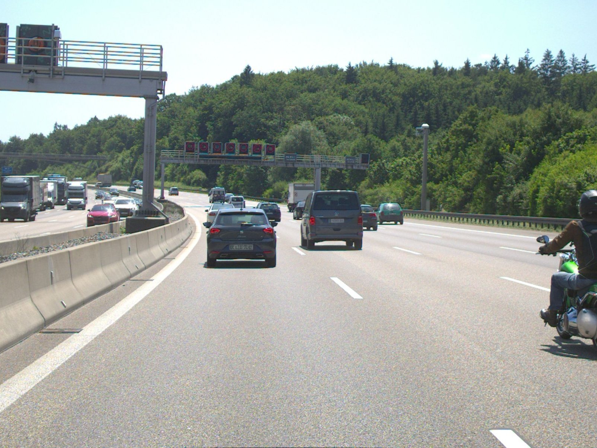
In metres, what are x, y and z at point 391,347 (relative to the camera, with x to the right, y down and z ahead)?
(1.00, 1.31, 13.74)

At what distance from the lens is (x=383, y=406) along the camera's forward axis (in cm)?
983

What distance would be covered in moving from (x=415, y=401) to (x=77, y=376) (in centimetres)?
315

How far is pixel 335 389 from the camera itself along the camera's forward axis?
10499mm

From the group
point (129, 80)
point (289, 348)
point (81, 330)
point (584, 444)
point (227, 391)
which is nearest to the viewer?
point (584, 444)

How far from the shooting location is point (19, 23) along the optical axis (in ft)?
158

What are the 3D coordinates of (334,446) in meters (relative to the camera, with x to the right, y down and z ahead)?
(0.23, 1.40, 8.13)

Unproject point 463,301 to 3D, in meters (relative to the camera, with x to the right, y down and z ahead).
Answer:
(2.58, 1.20, 20.06)

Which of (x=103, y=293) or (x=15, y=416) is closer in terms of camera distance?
(x=15, y=416)

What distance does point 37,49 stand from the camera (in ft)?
157

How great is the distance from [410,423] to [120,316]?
885cm

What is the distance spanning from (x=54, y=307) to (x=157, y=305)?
10.6 ft

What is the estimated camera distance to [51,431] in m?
8.56

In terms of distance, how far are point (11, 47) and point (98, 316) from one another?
32.8 metres

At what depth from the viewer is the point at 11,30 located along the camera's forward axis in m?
48.1

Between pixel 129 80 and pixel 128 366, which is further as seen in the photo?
pixel 129 80

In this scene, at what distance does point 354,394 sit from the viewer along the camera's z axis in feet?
33.7

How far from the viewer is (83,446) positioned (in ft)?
26.3

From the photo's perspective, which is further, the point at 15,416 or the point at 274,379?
the point at 274,379

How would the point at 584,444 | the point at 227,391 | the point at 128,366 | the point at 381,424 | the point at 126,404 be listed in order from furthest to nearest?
the point at 128,366
the point at 227,391
the point at 126,404
the point at 381,424
the point at 584,444

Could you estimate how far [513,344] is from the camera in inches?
553

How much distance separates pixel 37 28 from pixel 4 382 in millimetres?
39033

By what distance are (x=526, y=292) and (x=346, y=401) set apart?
12.5m
